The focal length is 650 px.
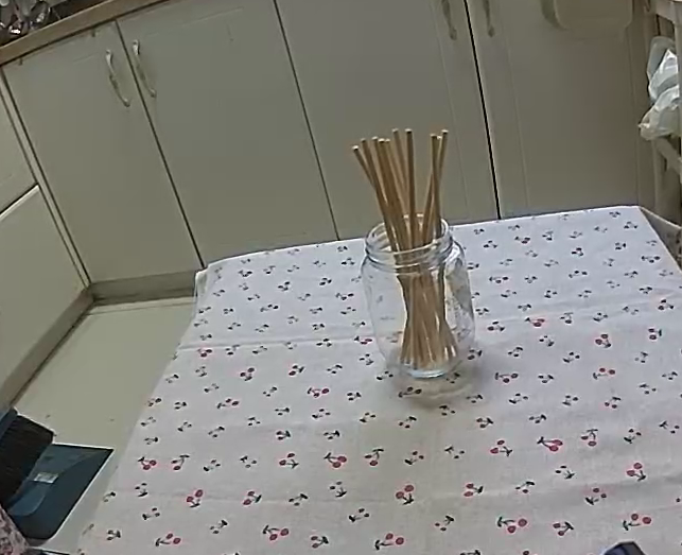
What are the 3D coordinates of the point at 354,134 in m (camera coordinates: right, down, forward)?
(0.030, -0.308, 1.381)

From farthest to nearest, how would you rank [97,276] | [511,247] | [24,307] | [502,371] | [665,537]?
[97,276]
[24,307]
[511,247]
[502,371]
[665,537]

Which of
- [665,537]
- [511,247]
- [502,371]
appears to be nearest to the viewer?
[665,537]

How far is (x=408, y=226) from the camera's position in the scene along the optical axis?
1.678 ft

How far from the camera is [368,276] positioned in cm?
51.6

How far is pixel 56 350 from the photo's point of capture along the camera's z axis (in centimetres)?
161.1

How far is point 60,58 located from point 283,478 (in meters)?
1.319

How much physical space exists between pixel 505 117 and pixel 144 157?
833 millimetres

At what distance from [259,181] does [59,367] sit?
686 mm

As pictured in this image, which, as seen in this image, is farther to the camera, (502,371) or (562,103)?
(562,103)

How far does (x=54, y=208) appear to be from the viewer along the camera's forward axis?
5.373ft

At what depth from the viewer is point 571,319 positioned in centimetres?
55.6

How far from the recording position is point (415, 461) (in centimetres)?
45.2

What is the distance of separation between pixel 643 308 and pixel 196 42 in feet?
3.660

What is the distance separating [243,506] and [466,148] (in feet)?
3.438

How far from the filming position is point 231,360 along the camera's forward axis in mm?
618

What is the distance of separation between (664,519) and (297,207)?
1.237 metres

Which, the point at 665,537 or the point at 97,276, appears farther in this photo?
the point at 97,276

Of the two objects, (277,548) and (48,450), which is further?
(48,450)

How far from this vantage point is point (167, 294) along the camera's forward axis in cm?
172.5

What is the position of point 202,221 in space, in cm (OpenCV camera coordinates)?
(-33.8, -14.2, 157.6)

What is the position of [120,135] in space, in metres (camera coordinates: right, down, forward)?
(-0.525, -0.354, 1.491)

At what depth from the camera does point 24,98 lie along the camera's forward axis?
147.6cm
